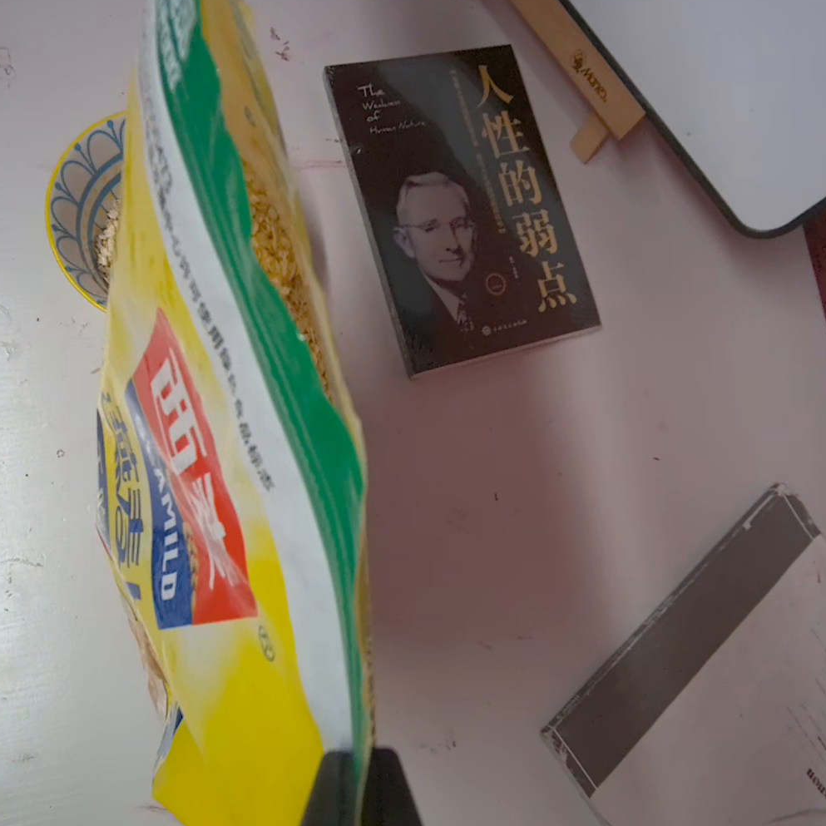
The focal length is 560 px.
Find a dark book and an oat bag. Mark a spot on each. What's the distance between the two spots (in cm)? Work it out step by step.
Dark book: pixel (476, 250), depth ≈ 38.6 cm
Oat bag: pixel (232, 434), depth ≈ 9.6 cm
Gap across the image ≈ 16.9 cm
Depth gap = 38.6 − 9.6 = 29.0 cm
Distance = √(gap across the image² + depth gap²) = √(16.9² + 29.0²) = 33.6 cm
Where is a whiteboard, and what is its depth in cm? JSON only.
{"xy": [792, 76], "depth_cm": 33.8}
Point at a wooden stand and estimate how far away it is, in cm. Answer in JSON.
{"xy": [615, 105], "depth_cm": 37.8}
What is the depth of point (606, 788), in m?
0.36
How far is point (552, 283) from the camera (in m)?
0.40
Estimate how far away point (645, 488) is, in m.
0.41
